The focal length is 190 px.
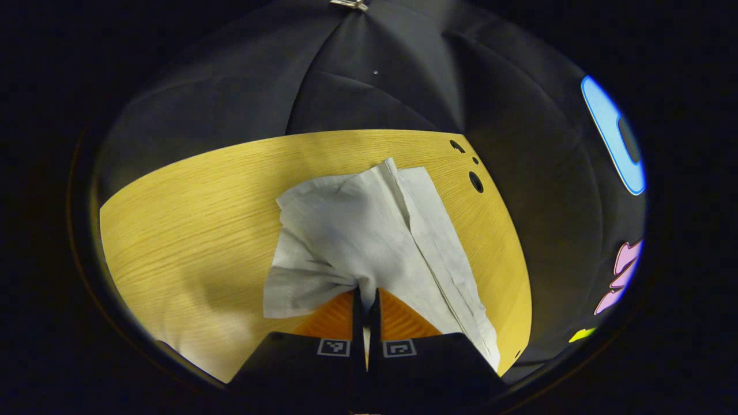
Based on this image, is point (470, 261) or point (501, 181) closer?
point (470, 261)

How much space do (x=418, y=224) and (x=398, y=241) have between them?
35 mm

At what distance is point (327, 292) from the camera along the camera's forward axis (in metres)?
0.12

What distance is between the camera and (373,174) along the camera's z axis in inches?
7.31

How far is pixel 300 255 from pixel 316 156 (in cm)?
11.1

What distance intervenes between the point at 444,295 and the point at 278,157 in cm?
22.7

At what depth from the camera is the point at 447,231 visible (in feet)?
0.70

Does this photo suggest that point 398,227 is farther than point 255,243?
Yes

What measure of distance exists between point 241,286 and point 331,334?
7.6 centimetres

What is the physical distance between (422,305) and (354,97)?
45.5 cm

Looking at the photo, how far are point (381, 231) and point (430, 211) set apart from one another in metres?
0.08

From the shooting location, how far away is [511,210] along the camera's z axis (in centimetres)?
38.9

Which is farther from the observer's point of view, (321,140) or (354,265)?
(321,140)

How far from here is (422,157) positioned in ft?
0.88

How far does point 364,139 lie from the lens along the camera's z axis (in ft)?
0.72

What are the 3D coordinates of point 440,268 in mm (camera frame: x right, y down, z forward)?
(76, 70, 176)

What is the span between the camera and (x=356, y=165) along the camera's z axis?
194 mm

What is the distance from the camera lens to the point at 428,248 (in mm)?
179

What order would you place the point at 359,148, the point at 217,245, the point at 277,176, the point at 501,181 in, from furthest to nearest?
the point at 501,181
the point at 359,148
the point at 277,176
the point at 217,245

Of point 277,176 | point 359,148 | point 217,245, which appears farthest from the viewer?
point 359,148

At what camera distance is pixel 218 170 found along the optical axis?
0.12 m

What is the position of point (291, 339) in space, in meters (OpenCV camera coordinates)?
(-0.033, 0.062, 0.055)

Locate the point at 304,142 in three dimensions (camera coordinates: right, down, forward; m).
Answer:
(-0.066, -0.081, 0.172)
